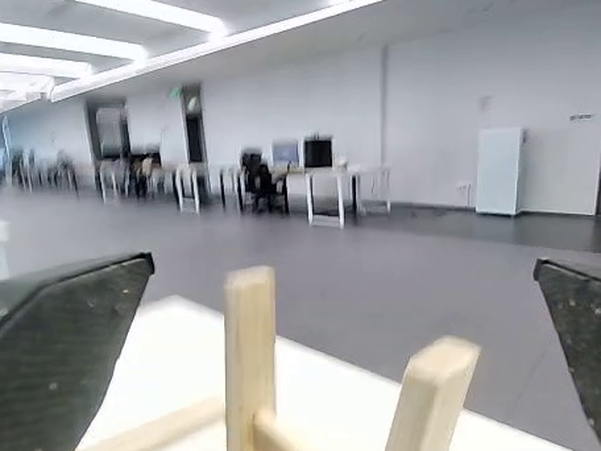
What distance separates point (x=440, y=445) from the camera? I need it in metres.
Point (x=440, y=445) sits about 0.161 metres away.
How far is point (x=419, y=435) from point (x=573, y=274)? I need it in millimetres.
It's about 103 millimetres.
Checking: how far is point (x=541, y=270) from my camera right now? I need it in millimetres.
It's 88 millimetres away.
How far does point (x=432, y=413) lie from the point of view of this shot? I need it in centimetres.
Around 14.8 centimetres.
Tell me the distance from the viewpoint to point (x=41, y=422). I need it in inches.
Estimated at 2.7 inches.
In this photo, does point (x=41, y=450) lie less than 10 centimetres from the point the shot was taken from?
Yes
